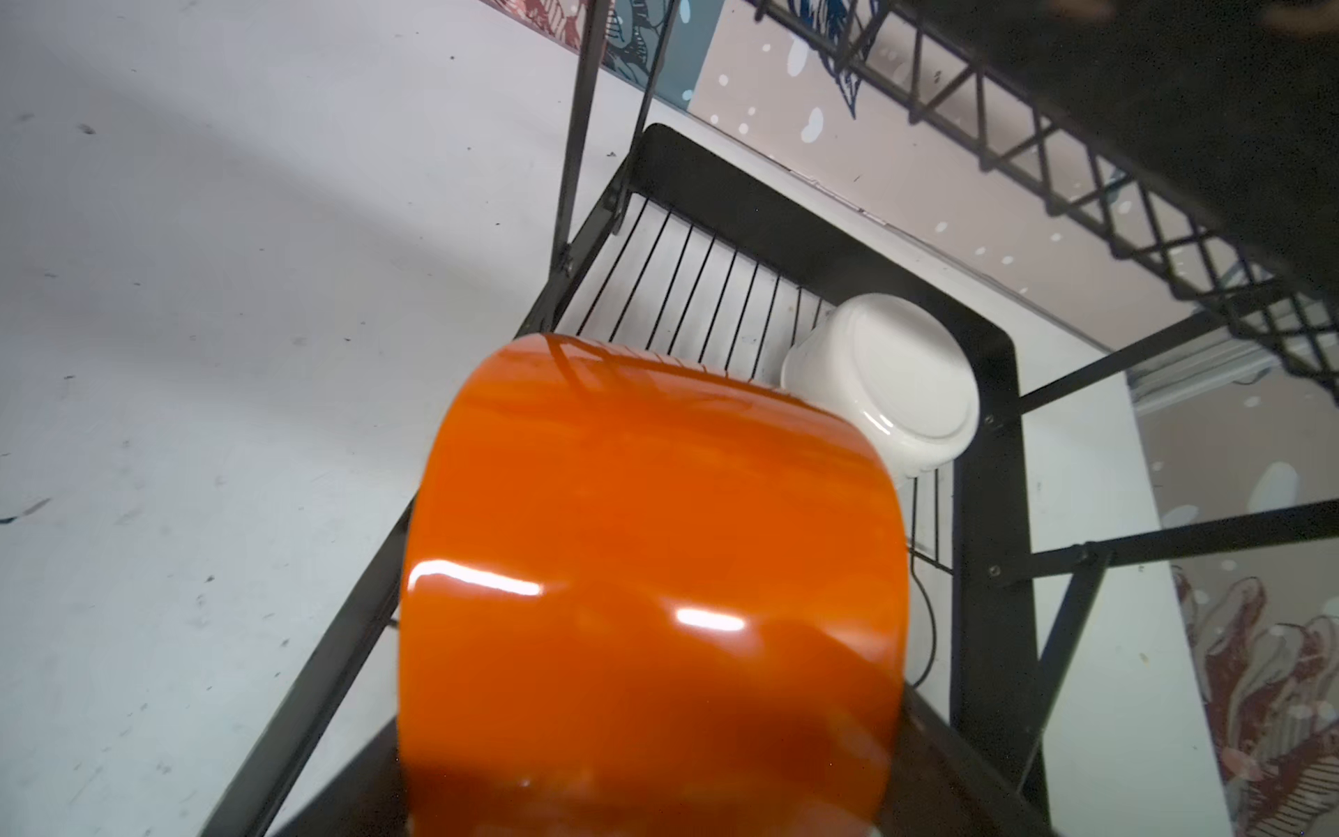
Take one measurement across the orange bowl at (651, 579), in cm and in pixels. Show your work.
Real span: about 7.7 cm
Edges: (402, 585), (907, 585)
Apparent span = 907 - 402 = 505 px
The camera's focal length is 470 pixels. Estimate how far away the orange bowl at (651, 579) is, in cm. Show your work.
Distance from the camera = focal length * real span / apparent span = 470 * 7.7 / 505 = 7.2 cm
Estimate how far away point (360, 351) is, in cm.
24.8
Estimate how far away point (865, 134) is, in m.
0.429
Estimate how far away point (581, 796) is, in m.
0.067
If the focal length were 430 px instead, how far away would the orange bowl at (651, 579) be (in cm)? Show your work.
Distance from the camera = focal length * real span / apparent span = 430 * 7.7 / 505 = 6.6 cm
